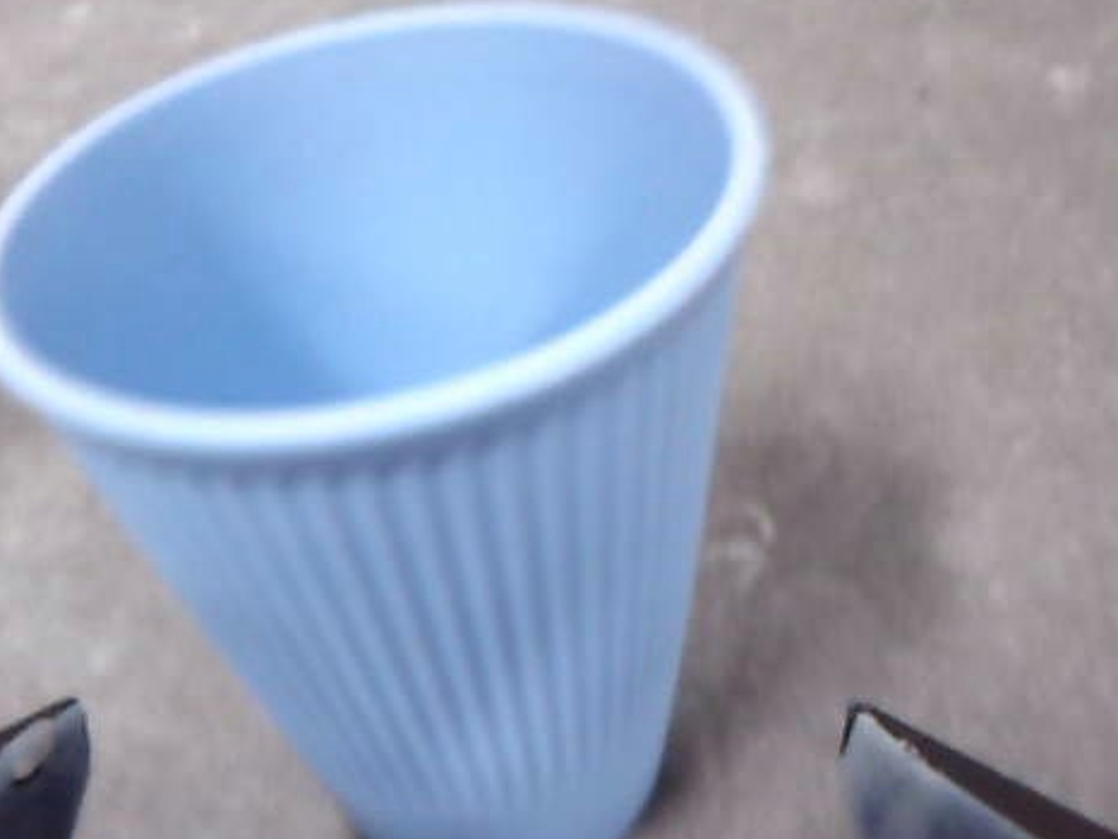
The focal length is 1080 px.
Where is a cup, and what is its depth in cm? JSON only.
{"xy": [401, 475], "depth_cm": 9.1}
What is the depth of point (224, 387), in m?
0.15
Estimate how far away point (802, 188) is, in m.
0.30
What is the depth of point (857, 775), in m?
0.13
